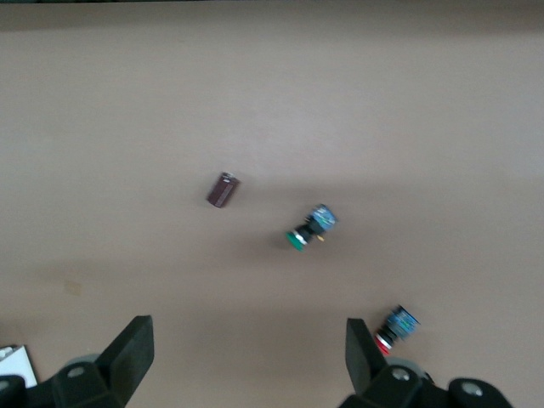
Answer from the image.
Pixel (251,15) sits 48.9 centimetres from the camera.
Pixel (491,124) is at a depth of 50.5 centimetres.
As far as I can tell, pixel (168,135) is 51.8 centimetres from the camera.
In camera coordinates, pixel (53,154) has a depth of 52.6 centimetres.
The range from the camera to pixel (221,259) is 54.7 centimetres.
